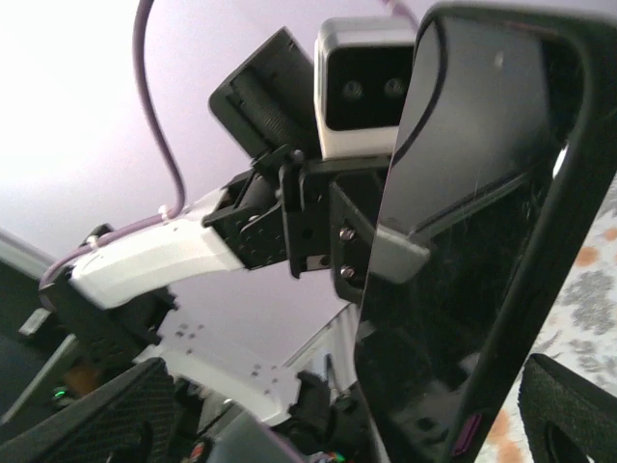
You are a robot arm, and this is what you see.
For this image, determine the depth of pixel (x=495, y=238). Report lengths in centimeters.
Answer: 8.6 cm
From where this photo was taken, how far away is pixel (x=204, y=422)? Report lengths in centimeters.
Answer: 111.4 cm
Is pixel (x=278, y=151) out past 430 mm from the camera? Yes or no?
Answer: no
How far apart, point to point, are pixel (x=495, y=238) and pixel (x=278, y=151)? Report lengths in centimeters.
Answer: 20.6 cm
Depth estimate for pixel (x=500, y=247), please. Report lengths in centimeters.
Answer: 8.4 cm
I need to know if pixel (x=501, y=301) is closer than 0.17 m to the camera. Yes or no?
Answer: yes
